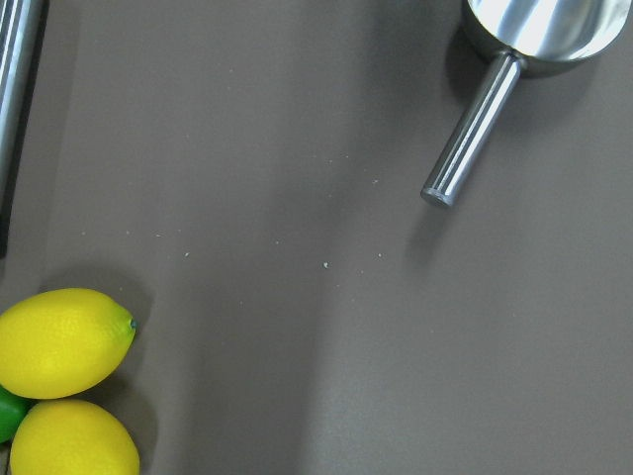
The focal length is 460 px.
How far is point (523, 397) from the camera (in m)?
0.30
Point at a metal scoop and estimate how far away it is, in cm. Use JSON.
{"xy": [528, 37], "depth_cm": 27.2}
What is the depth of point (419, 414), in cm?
30.6
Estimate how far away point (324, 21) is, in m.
0.32
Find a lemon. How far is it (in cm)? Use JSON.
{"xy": [64, 336], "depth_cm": 27.1}
